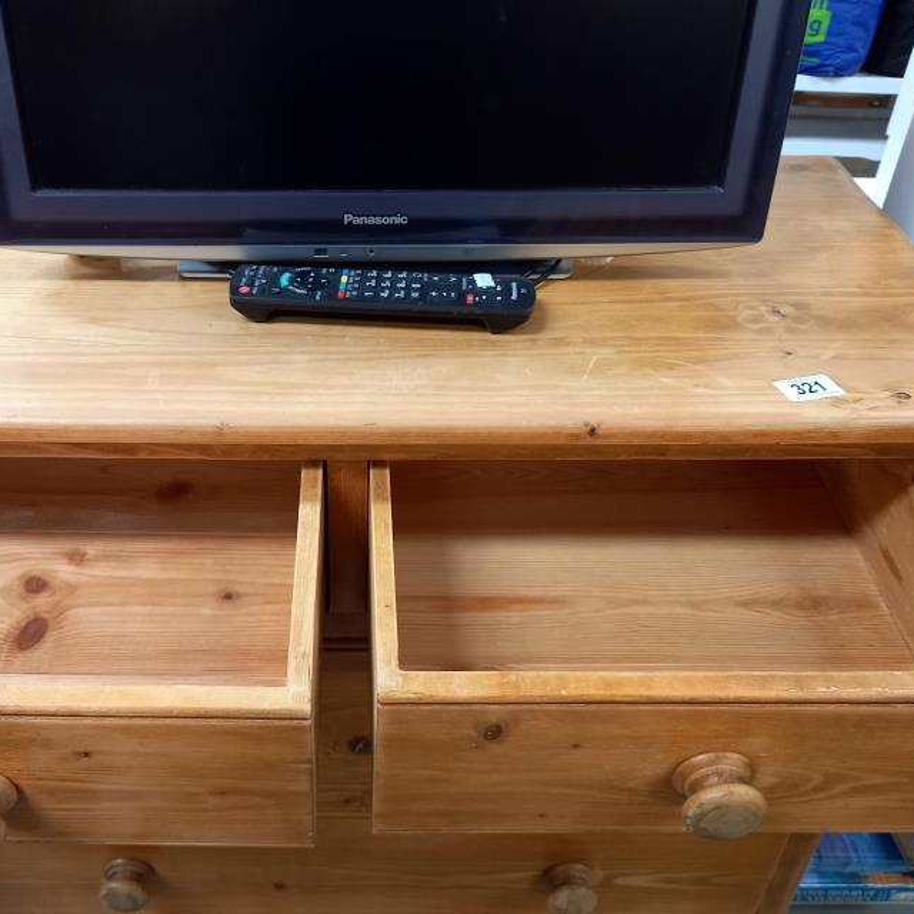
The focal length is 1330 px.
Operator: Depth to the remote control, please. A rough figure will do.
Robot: I'd estimate 95 cm.
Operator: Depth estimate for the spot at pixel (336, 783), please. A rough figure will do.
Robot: 102 cm from the camera.
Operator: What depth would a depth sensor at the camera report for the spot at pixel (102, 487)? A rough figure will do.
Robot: Estimated at 106 cm.
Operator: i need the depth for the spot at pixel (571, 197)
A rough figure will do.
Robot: I'd say 96 cm.
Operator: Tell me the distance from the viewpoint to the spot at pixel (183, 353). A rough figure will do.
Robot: Looks like 92 cm.
